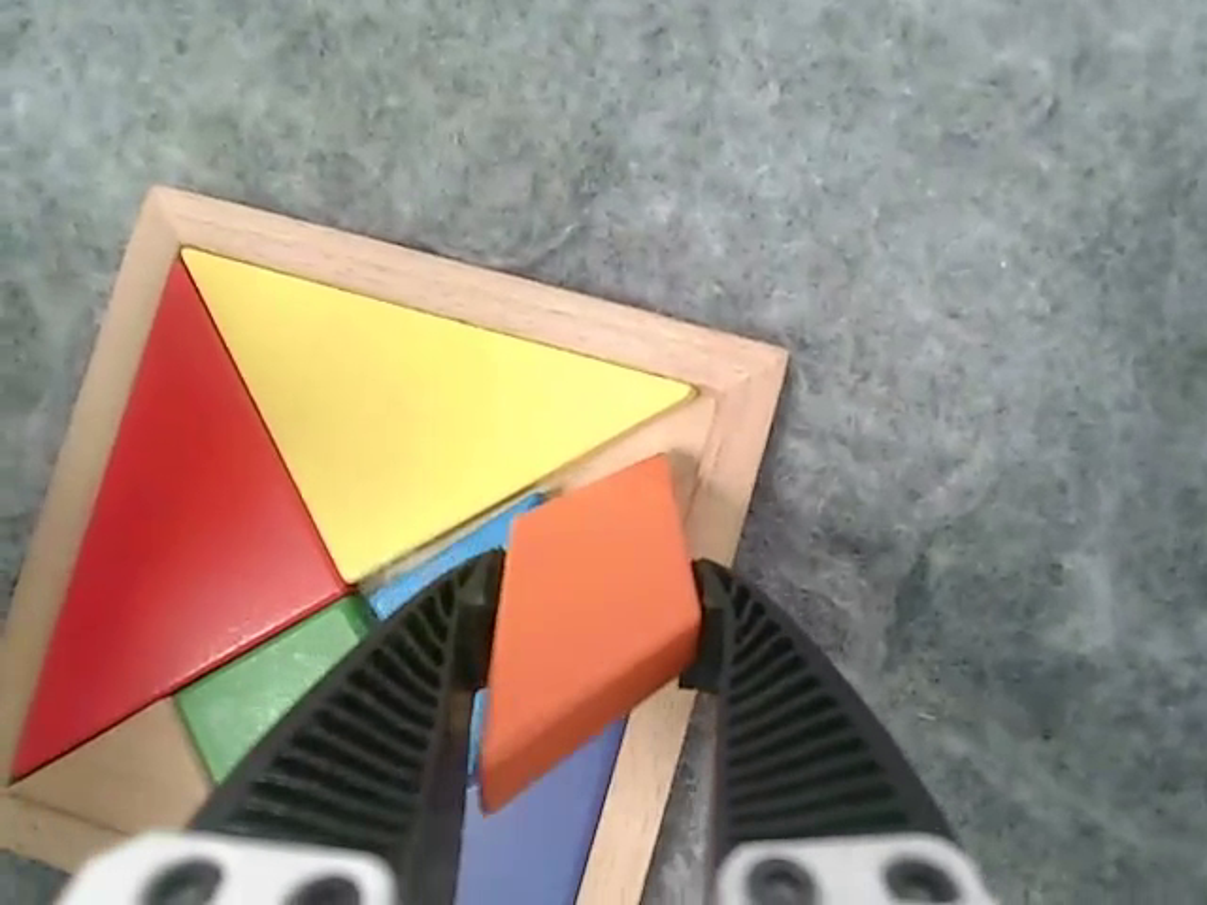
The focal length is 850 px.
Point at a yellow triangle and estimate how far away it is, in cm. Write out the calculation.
Pixel: (406, 398)
Edge pixels: (368, 574), (437, 317)
Span in the image = √((437 − 368)² + (574 − 317)²) = 266 px
Real span ≈ 4.6 cm
Depth = focal length × real span / span in the image = 850 × 4.6 / 266 = 14.7 cm
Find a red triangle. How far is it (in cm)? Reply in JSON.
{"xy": [170, 530], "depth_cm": 15.2}
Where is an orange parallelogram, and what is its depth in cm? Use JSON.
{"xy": [587, 615], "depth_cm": 11.1}
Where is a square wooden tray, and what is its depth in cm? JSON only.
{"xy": [740, 378], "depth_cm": 14.5}
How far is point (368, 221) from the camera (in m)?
0.164
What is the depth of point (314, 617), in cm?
14.8
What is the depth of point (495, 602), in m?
0.114
